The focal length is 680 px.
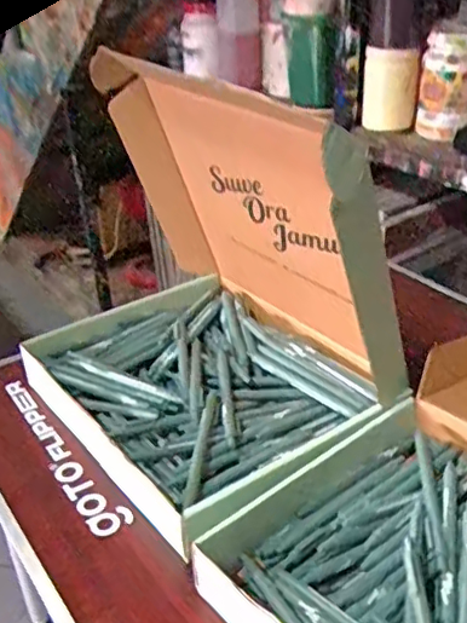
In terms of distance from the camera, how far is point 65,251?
184.0 centimetres

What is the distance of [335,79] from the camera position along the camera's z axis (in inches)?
44.69

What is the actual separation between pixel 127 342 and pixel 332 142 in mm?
359

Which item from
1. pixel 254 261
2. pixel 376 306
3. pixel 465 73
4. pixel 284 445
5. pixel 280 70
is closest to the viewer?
pixel 376 306

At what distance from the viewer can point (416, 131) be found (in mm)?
1112

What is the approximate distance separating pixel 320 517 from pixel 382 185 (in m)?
0.706

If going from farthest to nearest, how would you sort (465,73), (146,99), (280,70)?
(280,70) > (465,73) > (146,99)

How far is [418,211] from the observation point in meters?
1.115

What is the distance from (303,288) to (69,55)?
767 mm

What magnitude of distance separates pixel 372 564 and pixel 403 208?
2.493 feet

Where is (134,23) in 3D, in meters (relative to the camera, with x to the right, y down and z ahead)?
(-0.183, -0.534, 1.309)

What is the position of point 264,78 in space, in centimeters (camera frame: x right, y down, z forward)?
(6.0, -44.7, 133.9)

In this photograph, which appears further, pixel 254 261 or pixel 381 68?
pixel 381 68

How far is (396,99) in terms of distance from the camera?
1.135m

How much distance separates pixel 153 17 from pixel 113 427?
3.336 feet

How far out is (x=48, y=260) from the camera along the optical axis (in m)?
1.810

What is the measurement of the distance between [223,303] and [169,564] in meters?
0.314

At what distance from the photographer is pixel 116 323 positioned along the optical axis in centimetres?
72.3

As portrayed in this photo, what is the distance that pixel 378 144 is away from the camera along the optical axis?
112.5 centimetres

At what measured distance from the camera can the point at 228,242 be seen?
762 millimetres

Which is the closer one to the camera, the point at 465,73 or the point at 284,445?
the point at 284,445

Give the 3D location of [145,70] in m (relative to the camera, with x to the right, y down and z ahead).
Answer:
(-0.077, -0.211, 0.617)

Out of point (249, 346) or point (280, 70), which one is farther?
point (280, 70)
